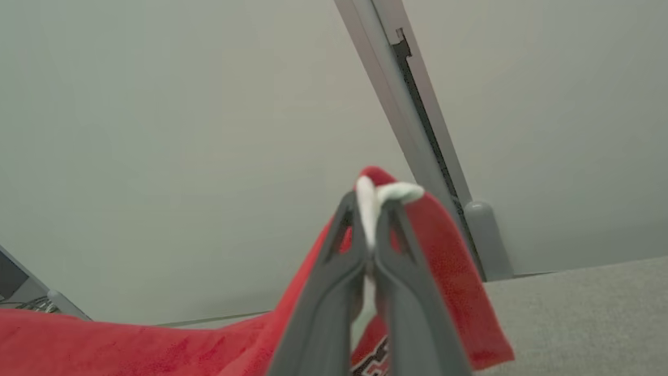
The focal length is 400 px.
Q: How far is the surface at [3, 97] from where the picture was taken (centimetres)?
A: About 63.1 cm
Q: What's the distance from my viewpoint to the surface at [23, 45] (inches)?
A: About 22.2 in
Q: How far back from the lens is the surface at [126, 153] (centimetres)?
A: About 63.0 cm
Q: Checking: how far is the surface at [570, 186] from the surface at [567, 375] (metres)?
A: About 0.333 m
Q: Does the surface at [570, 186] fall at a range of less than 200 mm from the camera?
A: No
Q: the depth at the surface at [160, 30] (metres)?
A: About 0.493 m
